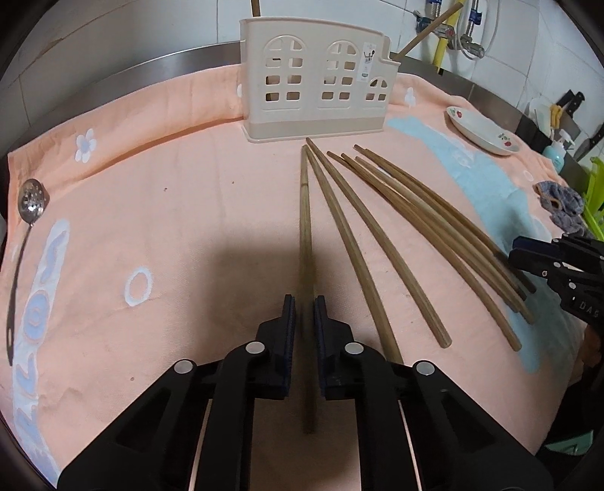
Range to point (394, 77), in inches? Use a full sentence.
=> Measured from the camera, point (394, 77) is 8.9 inches away.
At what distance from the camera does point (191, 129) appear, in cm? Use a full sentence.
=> Measured from the camera, point (191, 129) is 24.9 centimeters away.
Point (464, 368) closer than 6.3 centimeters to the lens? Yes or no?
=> no
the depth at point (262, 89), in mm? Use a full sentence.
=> From where the picture was taken, point (262, 89) is about 194 millimeters away.
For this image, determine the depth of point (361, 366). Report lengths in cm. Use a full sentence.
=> The distance between the lens and point (361, 366) is 6.8 centimeters.
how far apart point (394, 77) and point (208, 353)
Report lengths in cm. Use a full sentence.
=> The vector from point (394, 77) to point (208, 353) has a length of 34.0 centimeters.
